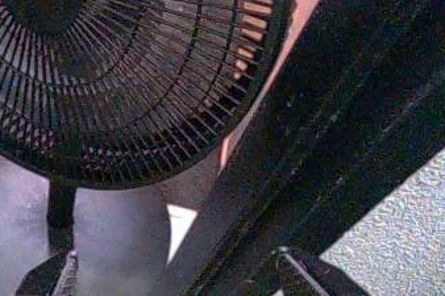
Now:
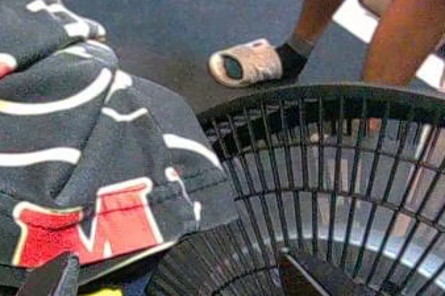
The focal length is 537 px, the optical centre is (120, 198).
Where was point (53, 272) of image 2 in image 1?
on the gripper
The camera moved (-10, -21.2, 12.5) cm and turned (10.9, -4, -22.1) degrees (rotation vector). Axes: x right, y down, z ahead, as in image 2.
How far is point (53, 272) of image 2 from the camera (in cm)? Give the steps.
Same point in image 1: it moves with the camera, so can't triangulate
Depth by eye ≈ 10.5 cm
